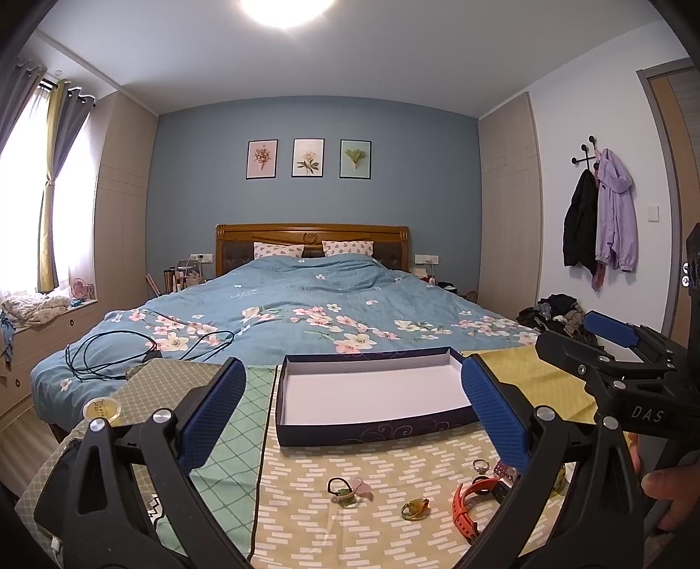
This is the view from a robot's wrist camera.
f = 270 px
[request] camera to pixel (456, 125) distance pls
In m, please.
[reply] 2.5 meters
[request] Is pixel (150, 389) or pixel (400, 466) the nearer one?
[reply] Pixel (400, 466)
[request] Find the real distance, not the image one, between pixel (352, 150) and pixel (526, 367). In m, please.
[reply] 2.5 meters
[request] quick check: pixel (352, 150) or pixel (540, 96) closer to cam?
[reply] Pixel (540, 96)
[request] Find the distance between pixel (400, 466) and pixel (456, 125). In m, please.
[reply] 3.1 meters
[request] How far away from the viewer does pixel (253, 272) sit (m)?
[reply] 1.9 meters
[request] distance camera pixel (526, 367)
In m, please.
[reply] 0.4 meters
